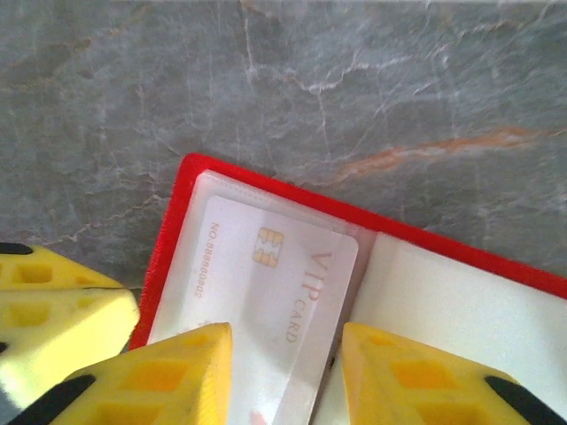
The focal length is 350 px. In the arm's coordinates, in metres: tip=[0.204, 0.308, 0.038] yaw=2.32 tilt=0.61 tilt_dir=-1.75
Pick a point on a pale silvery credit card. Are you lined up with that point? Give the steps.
Pale silvery credit card: pixel (266, 283)
Where the gripper would land if lowered vertically: (303, 327)
Offset right in the image: about -0.013 m
Offset up in the image: about 0.012 m
Image right, in the arm's axes = (cos(yaw), sin(yaw)) = (cos(2.32), sin(2.32)) = (-0.681, 0.732)
Image up, in the arm's axes = (-sin(yaw), cos(yaw)) = (-0.732, -0.681)
Move = offset right * image right + offset up * image up = -0.013 * (-0.681, 0.732) + 0.012 * (-0.732, -0.681) = (0.000, -0.018) m
New position = tip + move = (0.204, 0.308) + (0.000, -0.018) = (0.204, 0.290) m
Distance to move = sqrt(0.000^2 + (-0.018)^2) = 0.018 m
Lined up (within 0.02 m)? 0.018 < 0.02, so yes
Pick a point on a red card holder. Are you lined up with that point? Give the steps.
Red card holder: pixel (168, 239)
Where the gripper would land if lowered vertically: (303, 327)
Offset right in the image: about -0.058 m
Offset up in the image: about 0.025 m
Image right, in the arm's axes = (cos(yaw), sin(yaw)) = (cos(2.32), sin(2.32)) = (-0.681, 0.732)
Image up, in the arm's axes = (-sin(yaw), cos(yaw)) = (-0.732, -0.681)
Move = offset right * image right + offset up * image up = -0.058 * (-0.681, 0.732) + 0.025 * (-0.732, -0.681) = (0.021, -0.059) m
New position = tip + move = (0.204, 0.308) + (0.021, -0.059) = (0.225, 0.249) m
Distance to move = sqrt(0.021^2 + (-0.059)^2) = 0.063 m
Lined up (within 0.02 m)? 0.063 >= 0.02, so no
